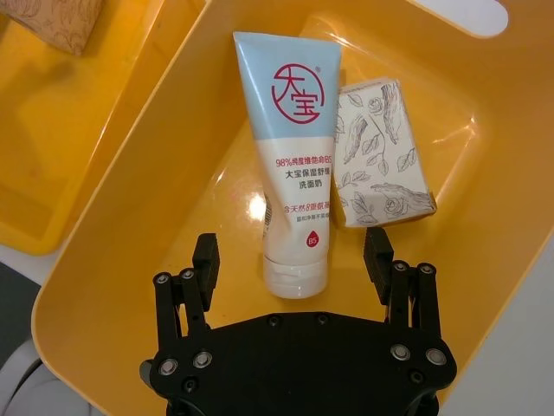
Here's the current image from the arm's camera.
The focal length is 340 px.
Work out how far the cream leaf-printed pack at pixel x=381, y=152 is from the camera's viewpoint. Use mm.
217 mm.
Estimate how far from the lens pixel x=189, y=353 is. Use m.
0.111 m.
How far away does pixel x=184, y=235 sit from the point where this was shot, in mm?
273 mm.
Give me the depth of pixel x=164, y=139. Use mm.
195 mm.
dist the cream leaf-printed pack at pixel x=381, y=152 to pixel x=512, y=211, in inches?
3.3 in.
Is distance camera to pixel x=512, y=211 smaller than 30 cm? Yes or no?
Yes.
